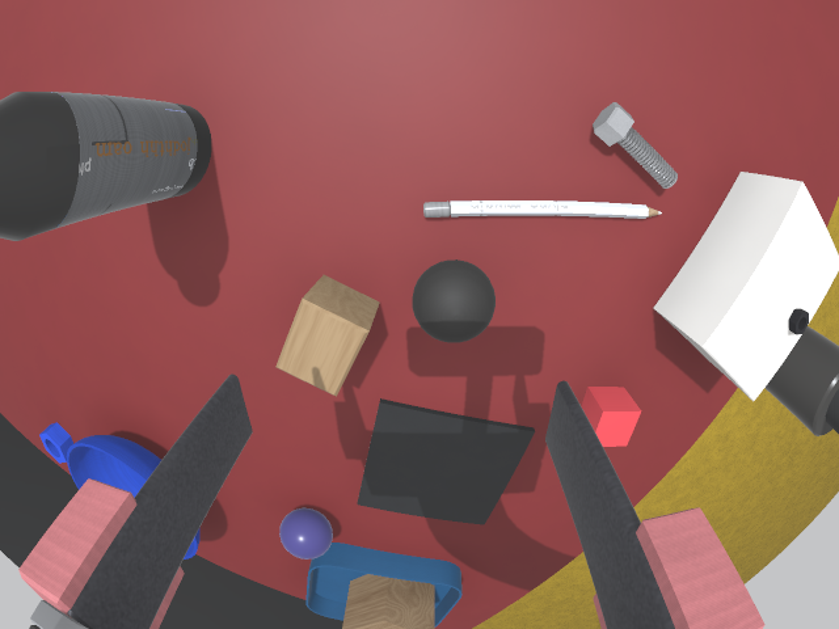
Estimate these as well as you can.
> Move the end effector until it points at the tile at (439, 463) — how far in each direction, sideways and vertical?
Shift 1.9 cm to the right and 11.5 cm down.
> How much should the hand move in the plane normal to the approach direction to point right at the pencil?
Just 6.3 cm to the right and 5.0 cm up.
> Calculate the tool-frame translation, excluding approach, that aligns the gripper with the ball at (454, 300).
2.1 cm to the right and 1.3 cm up should do it.
